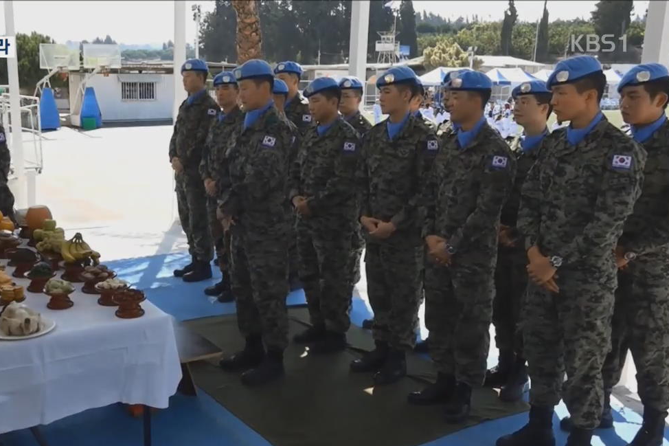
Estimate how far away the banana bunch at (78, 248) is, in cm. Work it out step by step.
Edges: (61, 255), (100, 255)
Actual size ≈ 18.4 cm
Size in pixels = 100 - 61 = 39 px
Focal length ≈ 660 px
Depth = focal length × actual size / size in pixels = 660 × 18.4 / 39 = 311.4 cm
